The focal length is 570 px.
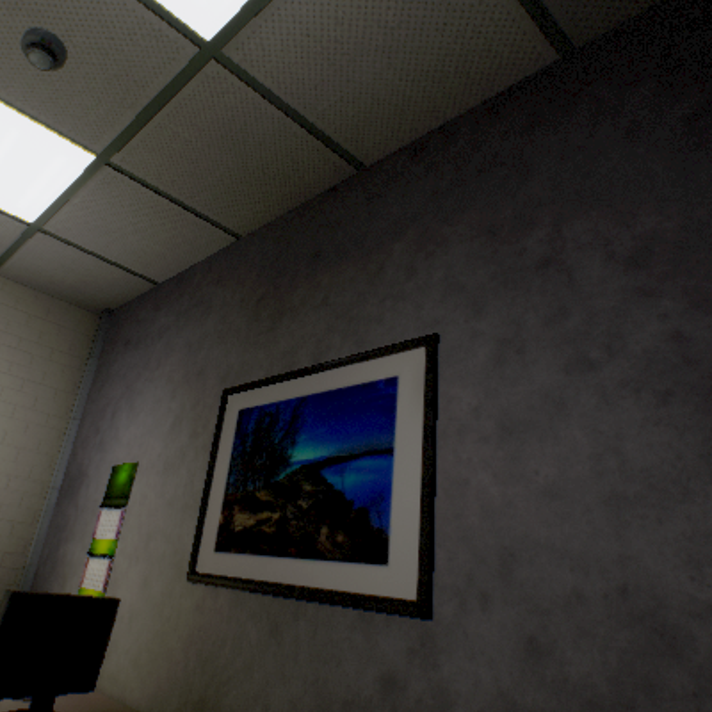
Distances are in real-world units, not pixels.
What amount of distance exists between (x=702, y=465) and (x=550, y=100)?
4.41 feet

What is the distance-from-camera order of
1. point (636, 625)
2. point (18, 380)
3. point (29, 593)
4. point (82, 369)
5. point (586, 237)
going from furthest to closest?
1. point (82, 369)
2. point (18, 380)
3. point (29, 593)
4. point (586, 237)
5. point (636, 625)

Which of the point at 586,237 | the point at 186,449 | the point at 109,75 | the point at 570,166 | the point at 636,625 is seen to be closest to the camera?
the point at 636,625

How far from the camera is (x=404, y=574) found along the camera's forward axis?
182cm

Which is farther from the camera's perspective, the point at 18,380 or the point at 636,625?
the point at 18,380

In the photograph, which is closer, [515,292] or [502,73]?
[515,292]

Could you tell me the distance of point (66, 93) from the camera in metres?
2.37

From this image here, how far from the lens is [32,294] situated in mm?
4282

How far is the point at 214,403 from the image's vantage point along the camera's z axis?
2.93m

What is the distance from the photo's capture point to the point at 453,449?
6.10ft

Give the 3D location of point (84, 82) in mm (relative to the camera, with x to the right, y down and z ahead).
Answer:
(-1186, -1194, 2309)

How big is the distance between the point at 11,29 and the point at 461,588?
2594 millimetres

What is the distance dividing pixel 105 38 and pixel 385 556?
7.18ft

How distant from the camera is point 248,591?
2286mm

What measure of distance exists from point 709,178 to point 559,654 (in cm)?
128

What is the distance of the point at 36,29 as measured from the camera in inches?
81.2

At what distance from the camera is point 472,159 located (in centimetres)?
223

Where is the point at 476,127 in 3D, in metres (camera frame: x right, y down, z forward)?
(0.48, -0.93, 2.28)

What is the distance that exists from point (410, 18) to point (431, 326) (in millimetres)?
1100

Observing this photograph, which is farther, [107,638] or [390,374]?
[107,638]

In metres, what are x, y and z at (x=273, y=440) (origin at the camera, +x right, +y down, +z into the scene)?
(-0.37, 0.36, 2.48)

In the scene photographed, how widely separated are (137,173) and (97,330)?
79.3 inches

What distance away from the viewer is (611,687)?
54.3 inches
